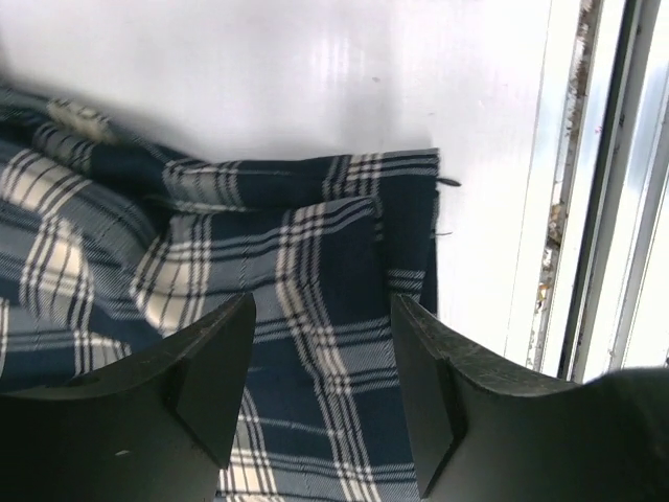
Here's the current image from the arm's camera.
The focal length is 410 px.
### Which of the surface at <535, 382> and the surface at <306, 197> is at the front, depth-wise?
the surface at <535, 382>

### Depth estimate for the surface at <93, 292>, please.
21.7 cm

### What distance separates the surface at <87, 105> from the surface at <408, 187>?
18.8 cm

### From the camera's viewpoint, is the surface at <87, 105> closer in than the surface at <408, 187>? Write 1 for yes and 0 for no.
0

### How far is the surface at <147, 219> from where the picture was taken?
21.1 cm

